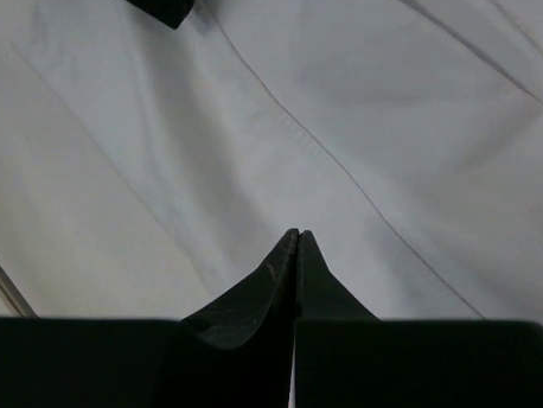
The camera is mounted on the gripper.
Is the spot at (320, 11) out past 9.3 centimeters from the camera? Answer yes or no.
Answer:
Yes.
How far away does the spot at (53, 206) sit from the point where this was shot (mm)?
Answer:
323 millimeters.
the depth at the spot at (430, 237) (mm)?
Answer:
175 millimeters.
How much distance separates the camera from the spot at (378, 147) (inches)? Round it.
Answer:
7 inches.
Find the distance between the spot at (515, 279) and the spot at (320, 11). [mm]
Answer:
124 millimeters.
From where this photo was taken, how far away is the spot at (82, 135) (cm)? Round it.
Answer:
29 centimeters.
